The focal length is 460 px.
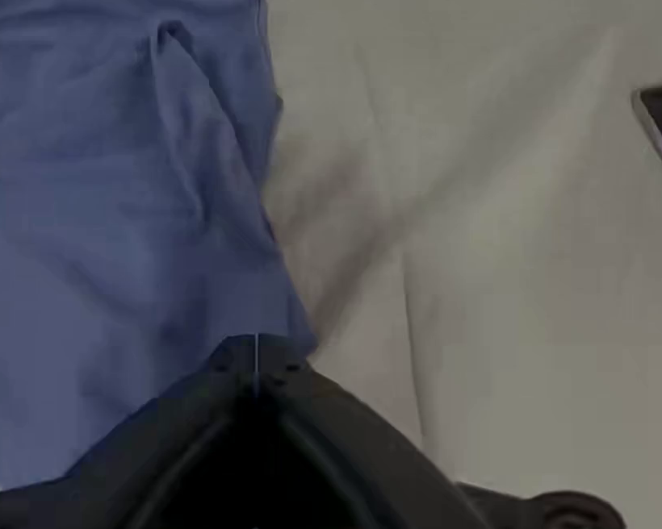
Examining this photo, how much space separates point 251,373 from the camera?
97mm

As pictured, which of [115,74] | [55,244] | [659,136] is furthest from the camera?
[659,136]

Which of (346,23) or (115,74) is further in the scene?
(346,23)

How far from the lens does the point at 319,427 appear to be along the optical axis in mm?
79

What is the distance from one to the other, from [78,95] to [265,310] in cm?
14.3

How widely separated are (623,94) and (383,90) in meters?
0.155

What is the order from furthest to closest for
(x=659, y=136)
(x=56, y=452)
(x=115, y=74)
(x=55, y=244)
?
(x=659, y=136)
(x=115, y=74)
(x=55, y=244)
(x=56, y=452)

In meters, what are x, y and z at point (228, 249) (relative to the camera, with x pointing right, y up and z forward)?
(-0.039, 0.005, 0.176)

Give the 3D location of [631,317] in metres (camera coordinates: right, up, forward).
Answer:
(0.140, -0.033, 0.190)

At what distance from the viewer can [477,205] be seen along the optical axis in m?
0.202

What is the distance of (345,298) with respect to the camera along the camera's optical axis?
184 millimetres

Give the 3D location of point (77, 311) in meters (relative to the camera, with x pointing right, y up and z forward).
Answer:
(-0.097, -0.023, 0.162)

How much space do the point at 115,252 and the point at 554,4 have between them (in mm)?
306

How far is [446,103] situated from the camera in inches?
8.70

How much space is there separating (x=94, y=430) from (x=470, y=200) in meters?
0.179

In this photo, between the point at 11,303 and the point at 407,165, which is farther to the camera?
the point at 407,165

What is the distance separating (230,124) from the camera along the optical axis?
0.195m

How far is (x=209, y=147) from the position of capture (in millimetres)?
186

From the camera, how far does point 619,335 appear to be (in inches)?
7.35

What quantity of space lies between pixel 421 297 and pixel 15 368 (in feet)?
0.539

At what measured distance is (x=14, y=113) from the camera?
0.612 feet

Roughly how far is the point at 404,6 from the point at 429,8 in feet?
0.053

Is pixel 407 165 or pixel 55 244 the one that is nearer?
pixel 55 244
